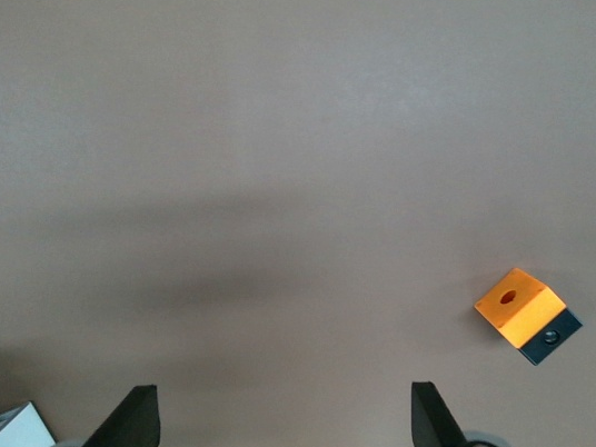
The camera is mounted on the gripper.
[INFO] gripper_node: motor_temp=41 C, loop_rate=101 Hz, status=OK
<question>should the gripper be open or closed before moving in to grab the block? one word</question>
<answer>Open</answer>
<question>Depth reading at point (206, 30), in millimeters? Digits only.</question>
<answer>476</answer>
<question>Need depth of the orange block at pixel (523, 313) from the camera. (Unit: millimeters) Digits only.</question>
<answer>458</answer>
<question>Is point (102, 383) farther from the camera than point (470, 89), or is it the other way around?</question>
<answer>point (102, 383)</answer>
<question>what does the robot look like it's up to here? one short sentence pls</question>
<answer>It looks like the gripper is open over a surface, possibly about to pick something up.</answer>
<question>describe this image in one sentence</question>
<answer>A wrist camera view of a plain grey-brown surface with an orange and black block on the right, two dark gripper fingers at the bottom edge and part of a pale object in the lower left corner.</answer>
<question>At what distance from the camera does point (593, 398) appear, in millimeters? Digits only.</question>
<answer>552</answer>
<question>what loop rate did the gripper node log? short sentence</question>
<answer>The gripper node logged a loop rate of 101 Hz.</answer>
